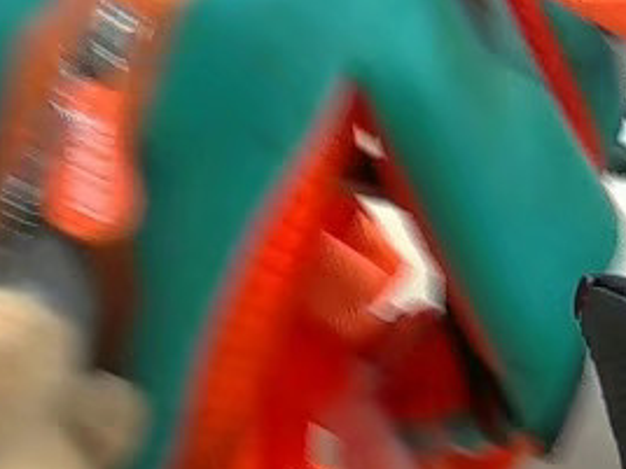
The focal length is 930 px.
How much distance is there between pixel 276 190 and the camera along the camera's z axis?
15.0cm

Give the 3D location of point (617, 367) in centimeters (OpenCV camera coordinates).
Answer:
(3.2, 1.4, 10.1)

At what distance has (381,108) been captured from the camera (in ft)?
0.53

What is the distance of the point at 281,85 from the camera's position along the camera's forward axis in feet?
0.49

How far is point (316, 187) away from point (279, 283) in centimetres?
1.8

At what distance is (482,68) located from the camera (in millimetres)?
175

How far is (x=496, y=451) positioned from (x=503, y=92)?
9.5 centimetres

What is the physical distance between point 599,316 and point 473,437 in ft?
0.41

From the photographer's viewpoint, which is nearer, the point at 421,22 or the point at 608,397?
the point at 608,397

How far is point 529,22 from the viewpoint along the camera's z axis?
0.19m

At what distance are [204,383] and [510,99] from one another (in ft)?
0.26

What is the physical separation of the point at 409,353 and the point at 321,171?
0.09 metres

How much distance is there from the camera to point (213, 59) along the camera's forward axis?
0.492 ft

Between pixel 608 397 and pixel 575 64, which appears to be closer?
pixel 608 397

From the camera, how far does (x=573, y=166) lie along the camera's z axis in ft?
0.64

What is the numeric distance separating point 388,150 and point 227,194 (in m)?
0.04

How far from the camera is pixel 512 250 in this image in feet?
0.60

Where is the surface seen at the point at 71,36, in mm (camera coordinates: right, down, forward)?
(-41, -34, 153)

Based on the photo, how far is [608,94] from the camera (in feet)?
0.71

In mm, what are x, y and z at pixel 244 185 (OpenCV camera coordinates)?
(-11, -8, 150)
